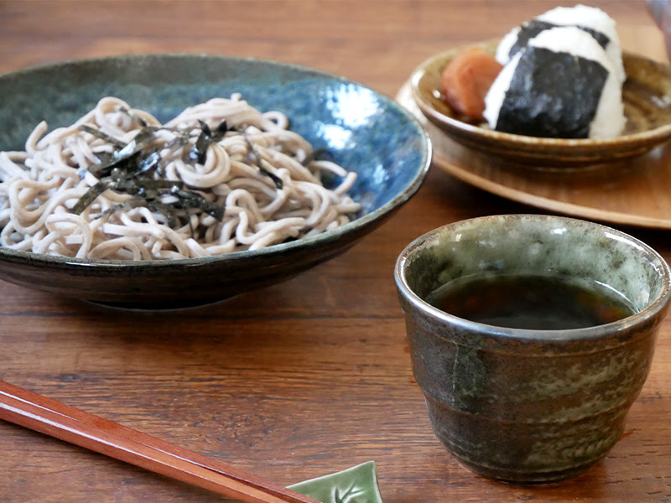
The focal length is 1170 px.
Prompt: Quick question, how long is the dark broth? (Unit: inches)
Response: 2.6 in

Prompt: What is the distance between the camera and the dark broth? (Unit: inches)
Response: 14.5 in

